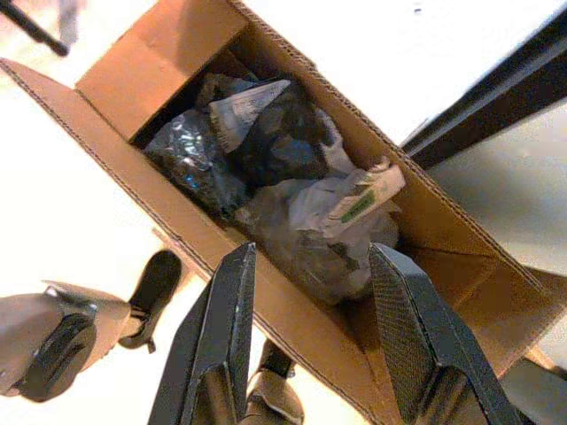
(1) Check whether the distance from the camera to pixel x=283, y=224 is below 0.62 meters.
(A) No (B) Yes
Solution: B
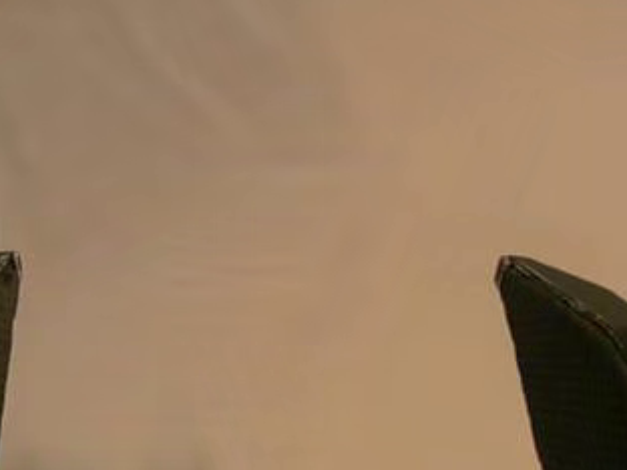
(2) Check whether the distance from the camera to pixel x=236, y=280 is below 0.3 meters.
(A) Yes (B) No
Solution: B
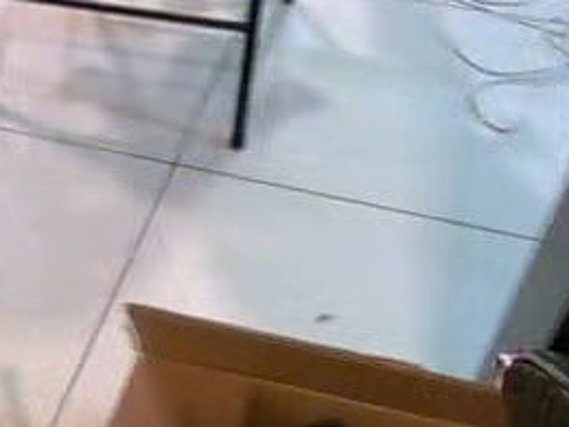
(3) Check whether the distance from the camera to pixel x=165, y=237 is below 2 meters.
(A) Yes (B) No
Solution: A
